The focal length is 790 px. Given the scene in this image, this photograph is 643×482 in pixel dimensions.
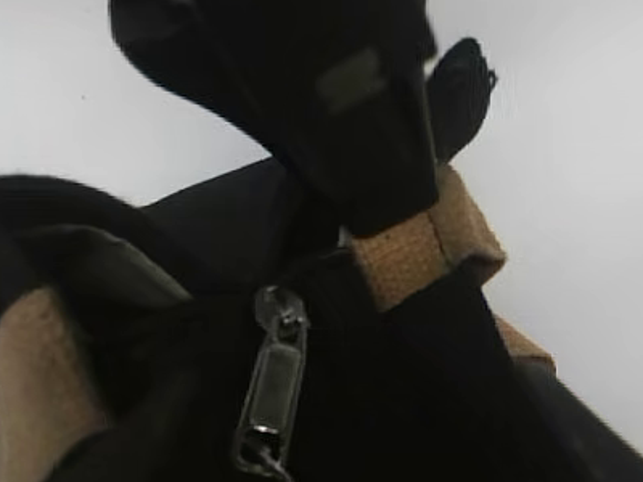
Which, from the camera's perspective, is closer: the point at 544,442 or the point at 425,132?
the point at 544,442

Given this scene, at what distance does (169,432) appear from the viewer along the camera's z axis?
9.7cm

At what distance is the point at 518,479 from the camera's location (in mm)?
109

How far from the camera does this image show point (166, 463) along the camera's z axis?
0.094 meters

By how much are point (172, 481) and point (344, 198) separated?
0.245 ft

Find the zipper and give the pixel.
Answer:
(272, 388)

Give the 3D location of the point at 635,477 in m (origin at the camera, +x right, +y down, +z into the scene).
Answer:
(0.035, 0.026, 0.084)

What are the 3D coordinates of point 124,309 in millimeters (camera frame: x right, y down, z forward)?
(-41, 14, 165)

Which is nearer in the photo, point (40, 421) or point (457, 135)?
point (40, 421)

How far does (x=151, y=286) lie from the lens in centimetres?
16.8

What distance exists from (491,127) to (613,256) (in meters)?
0.078

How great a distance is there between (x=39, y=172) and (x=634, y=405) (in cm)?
26.0

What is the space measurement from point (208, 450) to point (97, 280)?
63mm

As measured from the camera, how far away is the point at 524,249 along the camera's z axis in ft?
1.103

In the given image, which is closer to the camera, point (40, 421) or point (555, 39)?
point (40, 421)

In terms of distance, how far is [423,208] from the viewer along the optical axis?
16.6cm

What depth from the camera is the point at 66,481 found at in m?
0.087

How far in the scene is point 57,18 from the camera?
1.088ft
